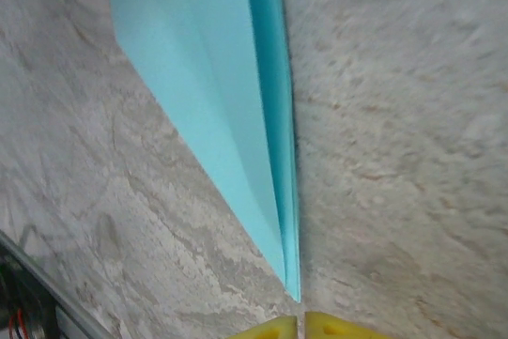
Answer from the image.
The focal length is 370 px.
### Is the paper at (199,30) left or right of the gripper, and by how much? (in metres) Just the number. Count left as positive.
+0.034

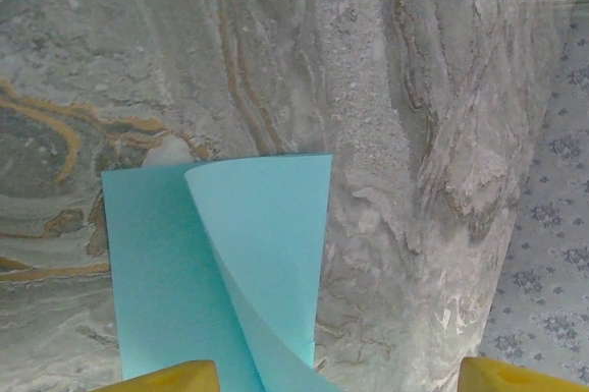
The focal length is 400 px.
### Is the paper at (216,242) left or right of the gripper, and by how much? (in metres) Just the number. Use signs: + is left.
+0.044

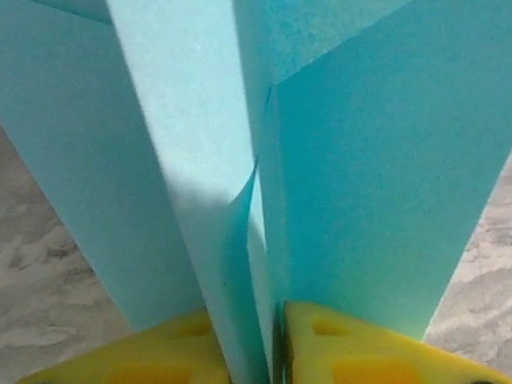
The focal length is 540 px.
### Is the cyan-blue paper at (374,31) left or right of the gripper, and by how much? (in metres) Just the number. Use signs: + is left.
-0.015

